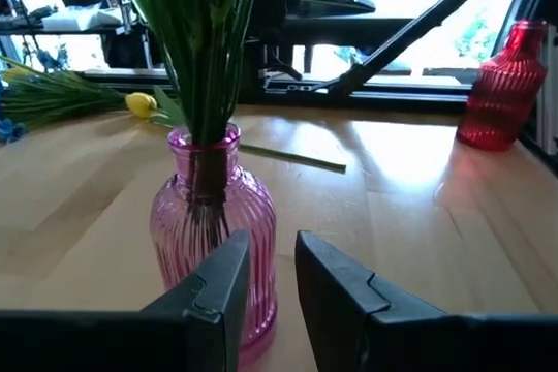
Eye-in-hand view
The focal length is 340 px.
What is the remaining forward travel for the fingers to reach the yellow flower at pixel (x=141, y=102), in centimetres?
38.6 centimetres more.

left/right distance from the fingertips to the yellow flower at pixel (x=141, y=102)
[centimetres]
My estimate is 15.3 centimetres to the left.

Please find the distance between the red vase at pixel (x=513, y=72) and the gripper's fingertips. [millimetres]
Approximately 377 millimetres.

